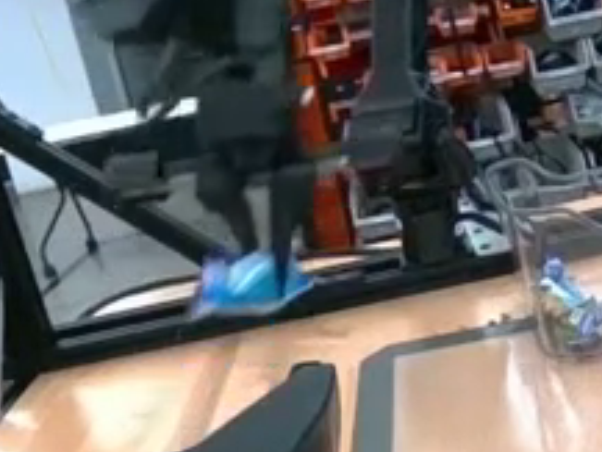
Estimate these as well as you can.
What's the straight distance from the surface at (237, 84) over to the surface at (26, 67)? Roughly 5012 mm.
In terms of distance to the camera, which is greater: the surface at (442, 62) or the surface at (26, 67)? The surface at (26, 67).
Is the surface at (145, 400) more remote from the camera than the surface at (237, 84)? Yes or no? Yes.
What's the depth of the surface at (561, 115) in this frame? Roughly 2308 mm.
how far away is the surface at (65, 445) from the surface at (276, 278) Roughly 201 mm.
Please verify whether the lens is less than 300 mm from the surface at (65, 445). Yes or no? No.
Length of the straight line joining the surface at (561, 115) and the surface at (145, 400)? Roughly 1858 mm.
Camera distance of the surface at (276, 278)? Roughly 578 mm.
